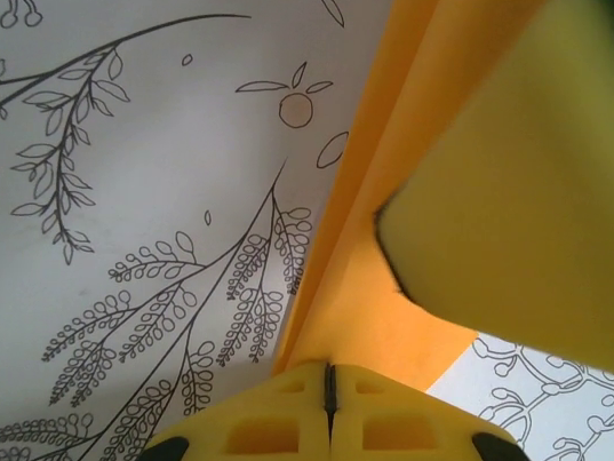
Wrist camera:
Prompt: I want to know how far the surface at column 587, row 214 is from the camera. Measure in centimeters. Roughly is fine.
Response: Approximately 3 cm.

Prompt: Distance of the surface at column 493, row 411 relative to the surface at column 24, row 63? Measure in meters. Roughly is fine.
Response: Approximately 0.13 m.

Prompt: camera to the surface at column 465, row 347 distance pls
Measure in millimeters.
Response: Approximately 107 mm.

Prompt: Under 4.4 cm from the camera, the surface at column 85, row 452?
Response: Nope.

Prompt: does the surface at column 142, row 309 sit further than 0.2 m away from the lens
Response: Nope.

